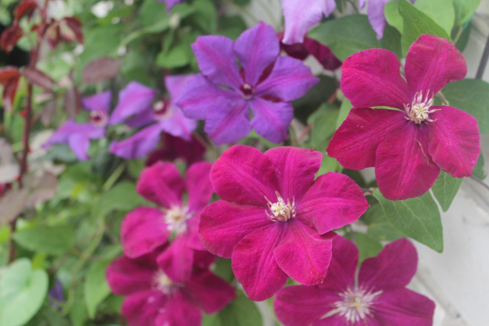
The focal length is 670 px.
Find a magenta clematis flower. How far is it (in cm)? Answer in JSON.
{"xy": [276, 216], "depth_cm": 49.5}
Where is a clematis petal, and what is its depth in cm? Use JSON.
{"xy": [364, 135], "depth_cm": 46.3}
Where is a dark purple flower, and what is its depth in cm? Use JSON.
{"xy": [245, 85], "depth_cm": 61.6}
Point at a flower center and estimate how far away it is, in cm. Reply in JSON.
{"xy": [355, 303], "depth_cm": 56.4}
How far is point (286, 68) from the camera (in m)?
0.594
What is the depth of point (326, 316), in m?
0.567
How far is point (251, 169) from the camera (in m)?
0.495
